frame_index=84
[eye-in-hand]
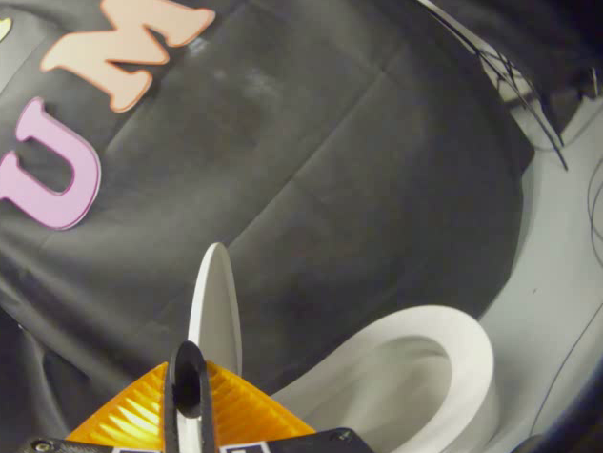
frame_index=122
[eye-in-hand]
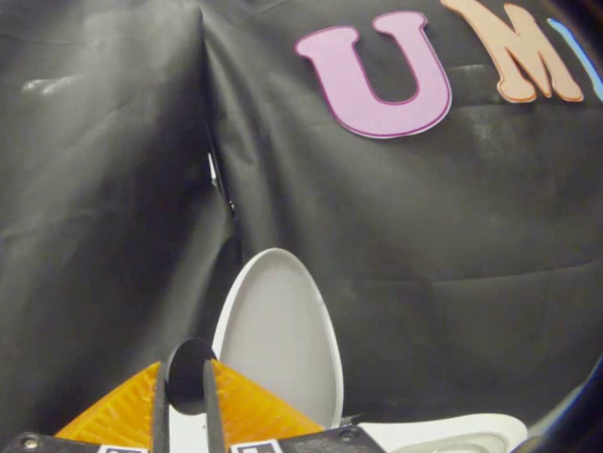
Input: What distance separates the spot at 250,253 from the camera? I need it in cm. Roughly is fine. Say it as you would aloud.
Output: fifty-six centimetres
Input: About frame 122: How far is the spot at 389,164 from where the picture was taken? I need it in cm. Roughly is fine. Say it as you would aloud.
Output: fifty-four centimetres
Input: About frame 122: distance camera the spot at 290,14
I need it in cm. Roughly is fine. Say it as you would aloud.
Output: fifty-four centimetres
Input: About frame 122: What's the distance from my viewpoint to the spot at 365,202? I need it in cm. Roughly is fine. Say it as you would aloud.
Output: fifty-five centimetres
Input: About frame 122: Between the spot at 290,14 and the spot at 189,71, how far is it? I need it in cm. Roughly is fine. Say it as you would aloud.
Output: twenty-nine centimetres
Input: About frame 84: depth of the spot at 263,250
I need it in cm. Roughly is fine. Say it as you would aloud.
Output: fifty-seven centimetres
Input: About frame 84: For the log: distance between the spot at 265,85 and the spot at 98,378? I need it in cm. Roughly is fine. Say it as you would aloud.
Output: eighty-one centimetres
